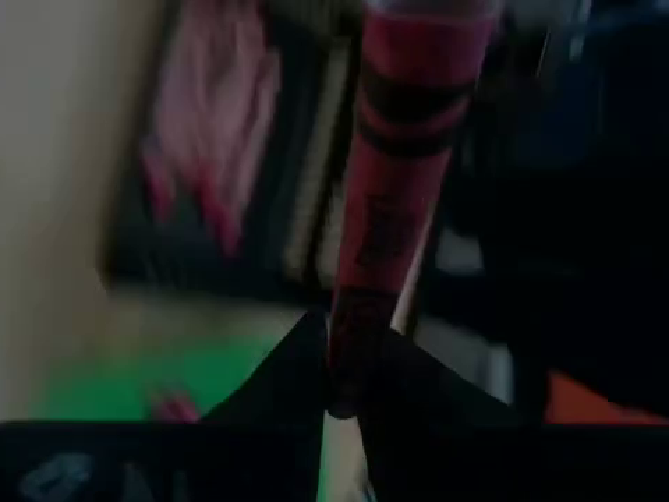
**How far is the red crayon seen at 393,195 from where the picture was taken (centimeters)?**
5.3 cm

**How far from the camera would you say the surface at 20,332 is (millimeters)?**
162 mm

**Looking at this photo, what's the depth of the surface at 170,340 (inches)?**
8.1 in

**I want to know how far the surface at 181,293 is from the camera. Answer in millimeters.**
155 mm

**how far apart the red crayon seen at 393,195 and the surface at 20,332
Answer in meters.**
0.172 m

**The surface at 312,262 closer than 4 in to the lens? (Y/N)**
N

